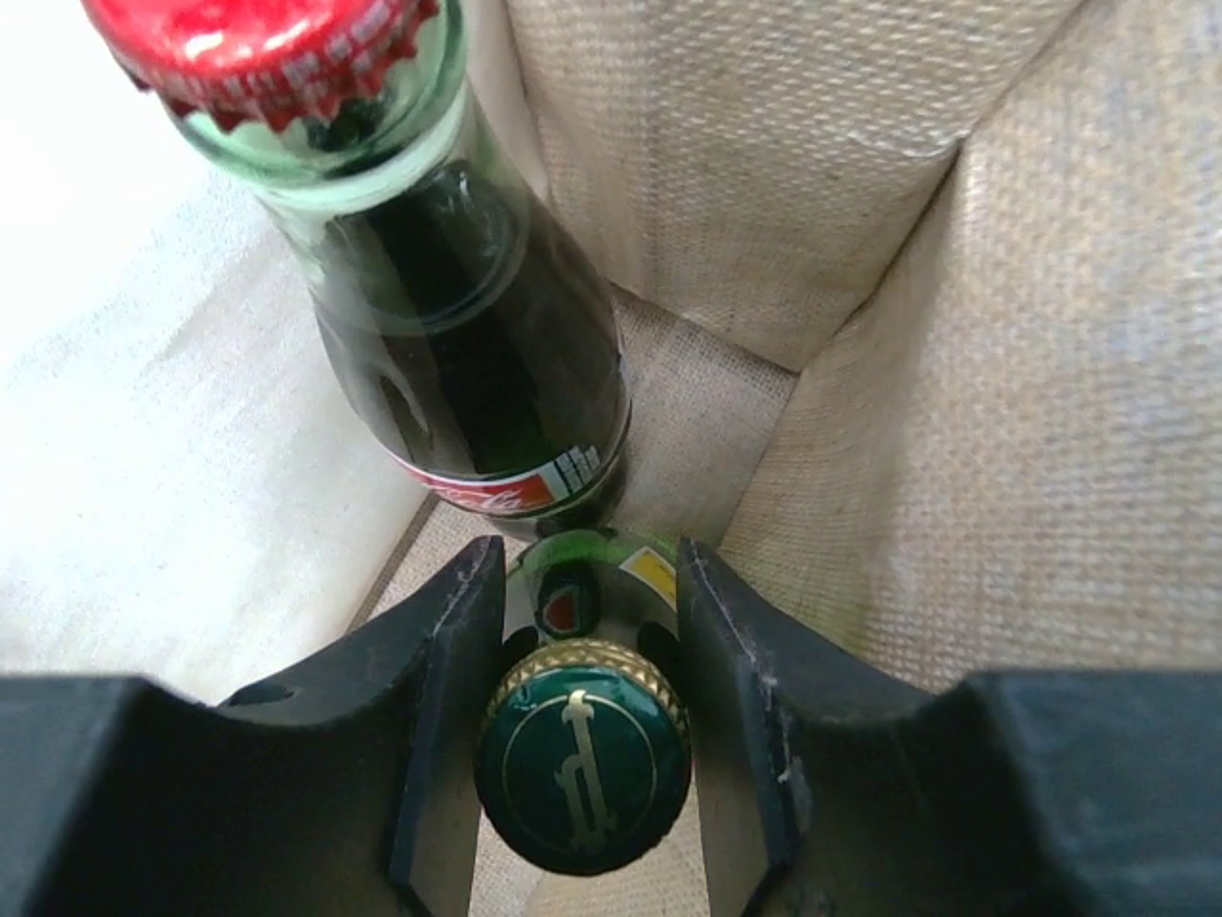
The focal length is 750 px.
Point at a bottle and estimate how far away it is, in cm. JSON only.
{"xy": [464, 314], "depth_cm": 10.5}
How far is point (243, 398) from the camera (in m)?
0.183
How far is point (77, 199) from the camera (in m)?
0.121
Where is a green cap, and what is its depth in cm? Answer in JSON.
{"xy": [583, 763], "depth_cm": 9.8}
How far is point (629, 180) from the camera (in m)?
0.175
